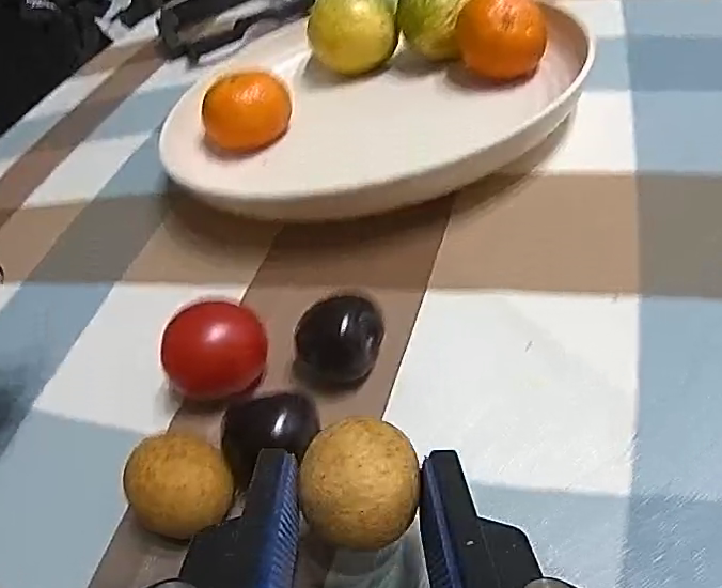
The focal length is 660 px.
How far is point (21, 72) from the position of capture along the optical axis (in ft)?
2.446

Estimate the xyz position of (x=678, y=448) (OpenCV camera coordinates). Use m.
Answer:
(0.076, 0.037, 0.141)

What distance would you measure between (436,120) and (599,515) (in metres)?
0.190

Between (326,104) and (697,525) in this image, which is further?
(326,104)

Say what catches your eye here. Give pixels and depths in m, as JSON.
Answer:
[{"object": "tan fruit", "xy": [360, 481], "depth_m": 0.116}]

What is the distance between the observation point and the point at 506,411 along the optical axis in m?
0.164

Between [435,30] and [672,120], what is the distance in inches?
4.63

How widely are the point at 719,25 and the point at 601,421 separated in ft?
0.866

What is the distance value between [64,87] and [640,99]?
47.2 centimetres

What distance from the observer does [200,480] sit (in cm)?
14.8

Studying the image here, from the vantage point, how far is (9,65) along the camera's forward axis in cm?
73.4

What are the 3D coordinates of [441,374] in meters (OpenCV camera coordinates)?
(0.022, 0.022, 0.179)

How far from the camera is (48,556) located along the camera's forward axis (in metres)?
0.165

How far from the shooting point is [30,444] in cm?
20.1

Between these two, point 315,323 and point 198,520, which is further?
point 315,323

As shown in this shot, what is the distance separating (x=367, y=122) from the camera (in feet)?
0.952

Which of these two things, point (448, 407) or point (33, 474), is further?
point (33, 474)

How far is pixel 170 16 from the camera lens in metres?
0.489
